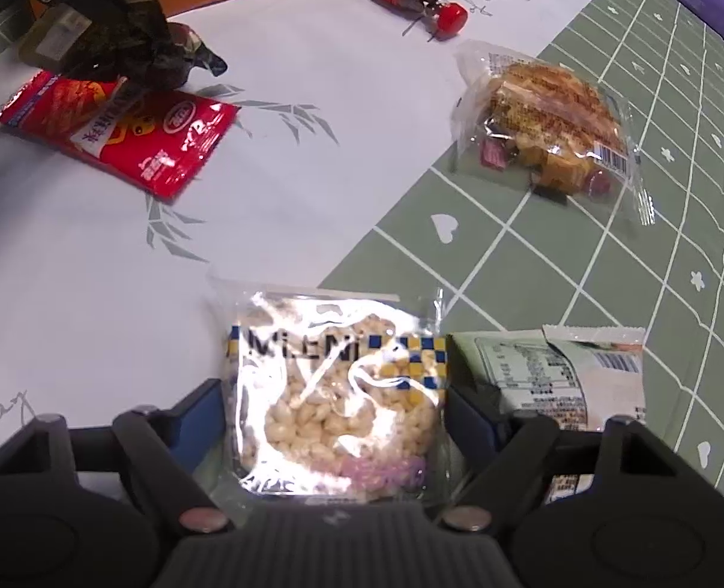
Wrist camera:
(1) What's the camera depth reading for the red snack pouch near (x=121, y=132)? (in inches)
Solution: Around 7.5 inches.
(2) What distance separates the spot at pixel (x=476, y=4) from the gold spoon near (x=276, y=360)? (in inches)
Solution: Not in this picture.
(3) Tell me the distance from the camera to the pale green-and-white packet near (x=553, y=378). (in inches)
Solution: Around 6.2 inches.
